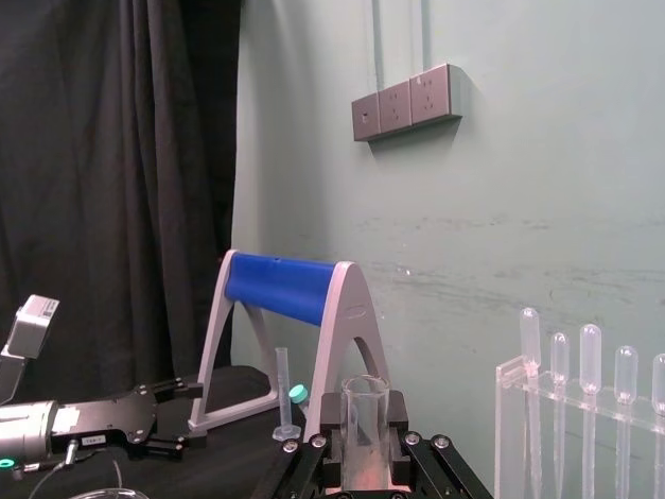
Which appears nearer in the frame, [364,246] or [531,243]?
[531,243]

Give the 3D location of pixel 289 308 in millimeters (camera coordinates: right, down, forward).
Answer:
(-52, 71, 505)

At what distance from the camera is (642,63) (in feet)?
1.749

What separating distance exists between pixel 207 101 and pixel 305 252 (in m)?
0.530

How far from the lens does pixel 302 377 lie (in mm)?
1238

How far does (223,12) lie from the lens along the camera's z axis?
50.27 inches

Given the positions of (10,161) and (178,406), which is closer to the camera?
(178,406)

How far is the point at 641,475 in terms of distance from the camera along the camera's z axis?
0.545 m

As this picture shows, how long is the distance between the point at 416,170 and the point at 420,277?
218 mm

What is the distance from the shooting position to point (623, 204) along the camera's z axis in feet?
1.831

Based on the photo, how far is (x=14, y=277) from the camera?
3.584 ft

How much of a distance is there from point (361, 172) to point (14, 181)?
0.892 metres

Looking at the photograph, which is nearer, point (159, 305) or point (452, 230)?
point (452, 230)

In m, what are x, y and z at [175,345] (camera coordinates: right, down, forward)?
(-0.376, 0.231, 0.998)

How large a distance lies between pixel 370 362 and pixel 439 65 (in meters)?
0.580

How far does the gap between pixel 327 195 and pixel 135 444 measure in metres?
0.771

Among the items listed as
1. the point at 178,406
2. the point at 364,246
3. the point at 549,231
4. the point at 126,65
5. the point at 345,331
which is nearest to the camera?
the point at 345,331

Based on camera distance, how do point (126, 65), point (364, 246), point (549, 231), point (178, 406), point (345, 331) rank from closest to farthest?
point (345, 331) < point (549, 231) < point (178, 406) < point (364, 246) < point (126, 65)

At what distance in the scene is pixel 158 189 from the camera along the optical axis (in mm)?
996

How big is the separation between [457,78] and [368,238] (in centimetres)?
38.8

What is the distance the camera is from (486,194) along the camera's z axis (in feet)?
2.372

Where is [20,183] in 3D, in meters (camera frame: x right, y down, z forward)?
(-0.807, -0.172, 1.085)

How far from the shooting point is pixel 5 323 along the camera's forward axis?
1.092 metres
